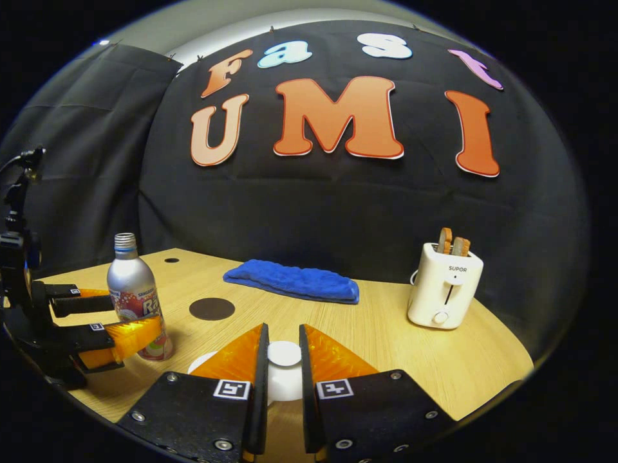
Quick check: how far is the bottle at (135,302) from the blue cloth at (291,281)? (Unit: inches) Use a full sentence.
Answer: In the real scene, the bottle at (135,302) and the blue cloth at (291,281) are separated by 14.5 inches, point to point.
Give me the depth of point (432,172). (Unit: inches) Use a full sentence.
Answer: In camera coordinates, point (432,172) has a depth of 16.8 inches.
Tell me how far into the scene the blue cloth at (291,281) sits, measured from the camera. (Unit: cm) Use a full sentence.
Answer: Along the camera's viewing axis, the blue cloth at (291,281) is 48.6 centimetres out.
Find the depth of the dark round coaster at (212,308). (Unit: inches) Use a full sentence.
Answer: The distance between the lens and the dark round coaster at (212,308) is 14.0 inches.
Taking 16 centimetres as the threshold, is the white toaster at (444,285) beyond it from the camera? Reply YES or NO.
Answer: YES
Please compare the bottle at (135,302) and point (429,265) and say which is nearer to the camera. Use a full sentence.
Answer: Looking at the bottle at (135,302) and point (429,265), what sits nearer the lens is the bottle at (135,302).
